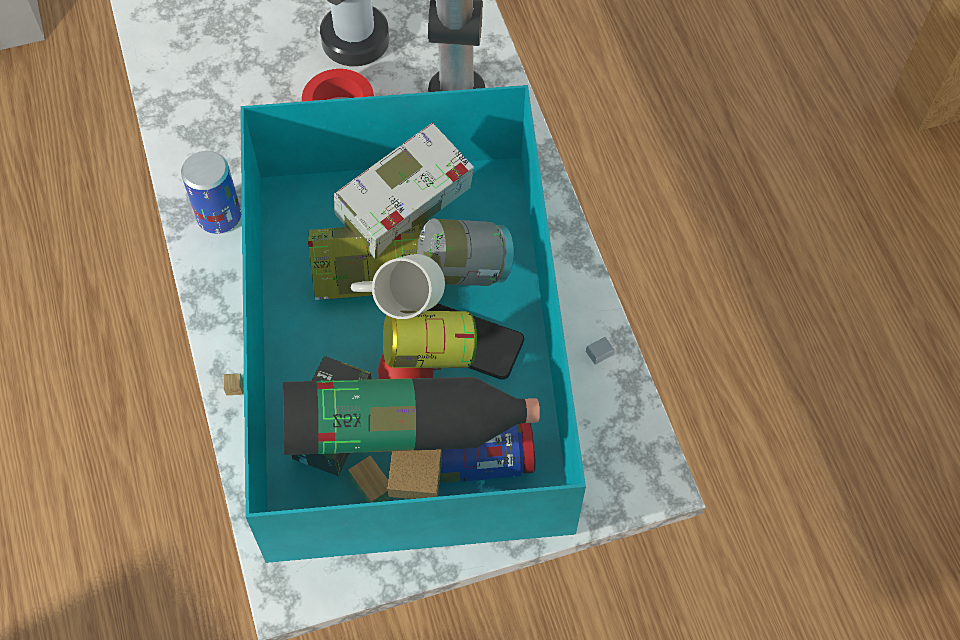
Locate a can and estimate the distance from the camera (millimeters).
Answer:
(430, 340), 1661 millimeters

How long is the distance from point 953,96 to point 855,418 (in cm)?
78.5

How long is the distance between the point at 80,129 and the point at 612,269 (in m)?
1.236

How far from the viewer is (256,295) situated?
5.825 feet

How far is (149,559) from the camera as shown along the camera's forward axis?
2.469m

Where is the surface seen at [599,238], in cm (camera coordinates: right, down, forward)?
(25.7, -17.6, 281.4)

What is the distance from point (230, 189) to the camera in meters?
1.841

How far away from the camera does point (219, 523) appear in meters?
2.503

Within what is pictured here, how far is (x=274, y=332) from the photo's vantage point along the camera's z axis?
5.991 feet

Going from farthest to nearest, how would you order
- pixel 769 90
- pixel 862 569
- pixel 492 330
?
pixel 769 90 → pixel 862 569 → pixel 492 330

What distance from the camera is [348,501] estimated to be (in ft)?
5.603

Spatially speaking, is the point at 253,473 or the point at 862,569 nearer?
the point at 253,473

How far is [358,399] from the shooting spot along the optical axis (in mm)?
1547

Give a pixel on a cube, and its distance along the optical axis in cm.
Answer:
(233, 384), 176.6 cm

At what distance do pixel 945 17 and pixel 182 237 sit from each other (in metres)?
1.702

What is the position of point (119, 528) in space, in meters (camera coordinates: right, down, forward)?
(-0.689, 0.399, 2.497)

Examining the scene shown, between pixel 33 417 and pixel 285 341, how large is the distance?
1015 mm

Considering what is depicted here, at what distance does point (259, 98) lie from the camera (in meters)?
2.025
